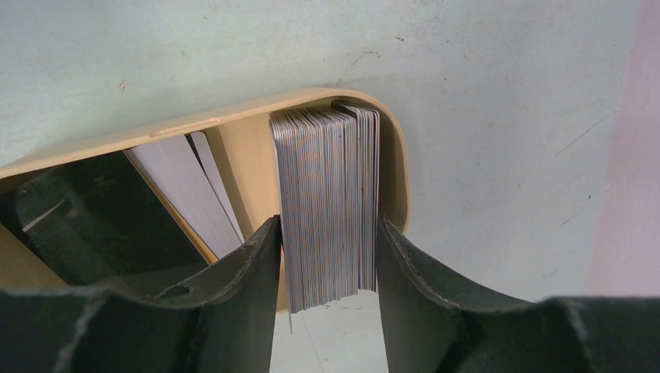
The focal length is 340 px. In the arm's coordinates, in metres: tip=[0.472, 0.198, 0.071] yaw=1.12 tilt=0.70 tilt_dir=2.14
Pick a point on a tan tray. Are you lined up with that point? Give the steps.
Tan tray: pixel (234, 126)
Spot straight below the gripper: (329, 224)
Gap right in the picture: about -0.030 m
Gap up in the picture: about 0.039 m
Picture right, in the arm's axes = (cos(yaw), sin(yaw)) = (cos(1.12), sin(1.12)) = (0.436, 0.900)
Picture up, in the arm's axes = (-sin(yaw), cos(yaw)) = (-0.900, 0.436)
Move = gap right * picture right + gap up * picture up = -0.030 * (0.436, 0.900) + 0.039 * (-0.900, 0.436) = (-0.048, -0.010) m
Goal = tip + move = (0.472, 0.198) + (-0.048, -0.010) = (0.424, 0.188) m
Length of the move = sqrt((-0.048)^2 + (-0.010)^2) = 0.049 m
Lined up (within 0.02 m)? 0.049 >= 0.02, so no
